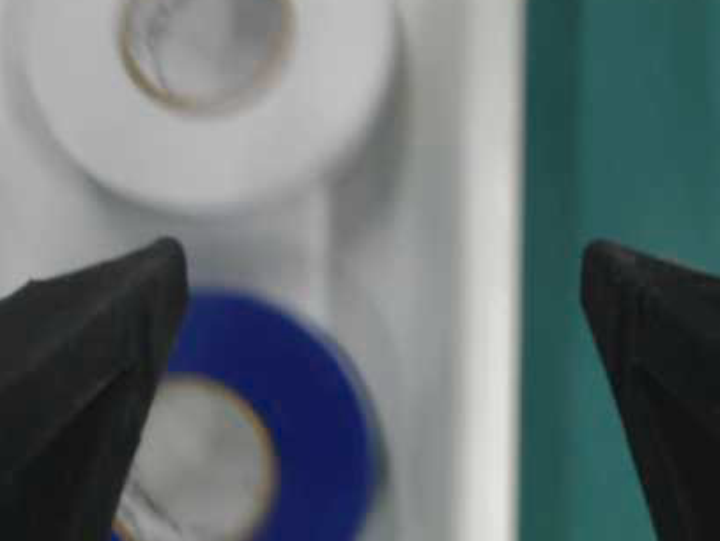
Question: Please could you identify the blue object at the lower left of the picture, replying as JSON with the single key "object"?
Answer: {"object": "roll of tape"}

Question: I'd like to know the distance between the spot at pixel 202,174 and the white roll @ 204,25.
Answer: 1.4 inches

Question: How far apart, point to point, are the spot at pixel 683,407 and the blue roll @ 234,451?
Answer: 4.8 inches

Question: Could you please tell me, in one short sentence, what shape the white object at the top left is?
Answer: It is round, with a circular hole in the middle.

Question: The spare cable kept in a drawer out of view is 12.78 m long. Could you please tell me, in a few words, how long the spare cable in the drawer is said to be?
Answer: 12.78 m

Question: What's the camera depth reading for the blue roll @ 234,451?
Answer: 9.4 inches

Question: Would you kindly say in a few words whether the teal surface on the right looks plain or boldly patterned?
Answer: Plain, with no bold pattern

